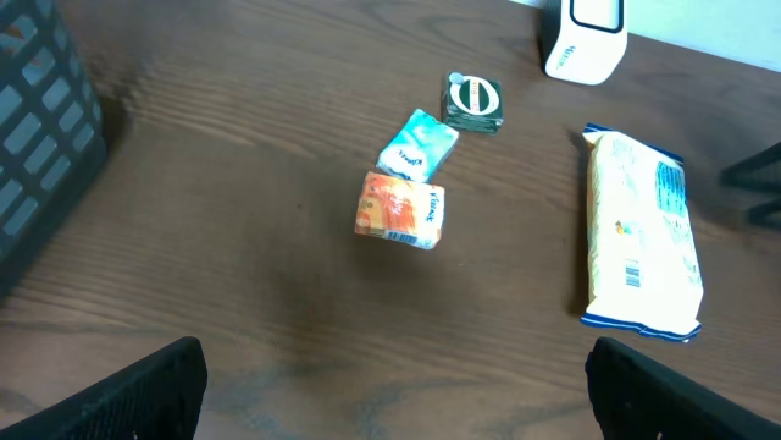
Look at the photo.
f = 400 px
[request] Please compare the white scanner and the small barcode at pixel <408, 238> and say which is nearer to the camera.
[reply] The small barcode
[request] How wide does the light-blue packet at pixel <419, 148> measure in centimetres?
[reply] 4.9 cm
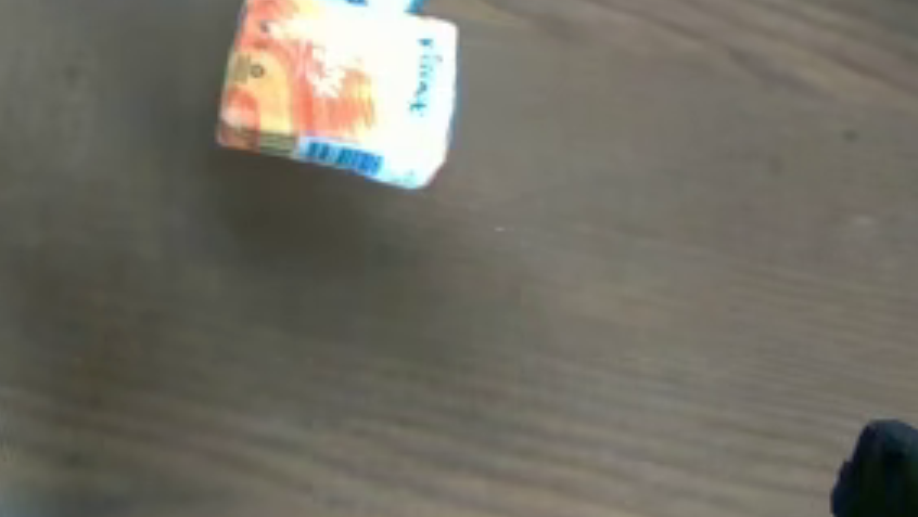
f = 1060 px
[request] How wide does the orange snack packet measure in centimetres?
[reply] 5.4 cm
